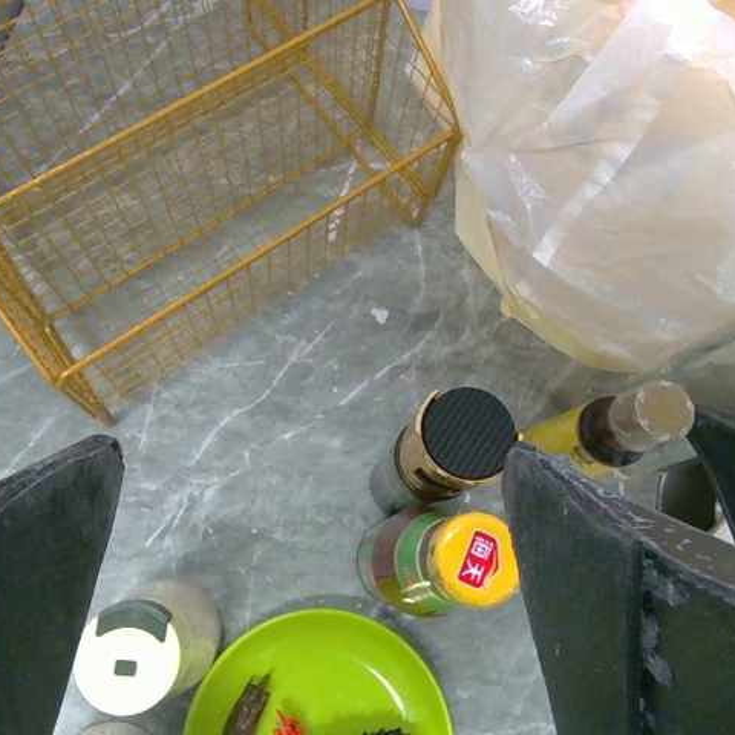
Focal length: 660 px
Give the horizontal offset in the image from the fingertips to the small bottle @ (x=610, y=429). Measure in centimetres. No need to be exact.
right 14
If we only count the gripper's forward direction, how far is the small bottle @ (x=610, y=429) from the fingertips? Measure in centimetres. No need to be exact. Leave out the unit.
10
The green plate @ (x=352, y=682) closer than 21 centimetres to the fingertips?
No.
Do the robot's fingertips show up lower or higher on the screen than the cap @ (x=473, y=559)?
Higher.
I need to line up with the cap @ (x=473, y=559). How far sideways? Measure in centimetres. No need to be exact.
right 5
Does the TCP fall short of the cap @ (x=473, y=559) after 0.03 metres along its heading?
No.
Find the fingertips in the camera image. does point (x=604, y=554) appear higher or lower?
Lower.
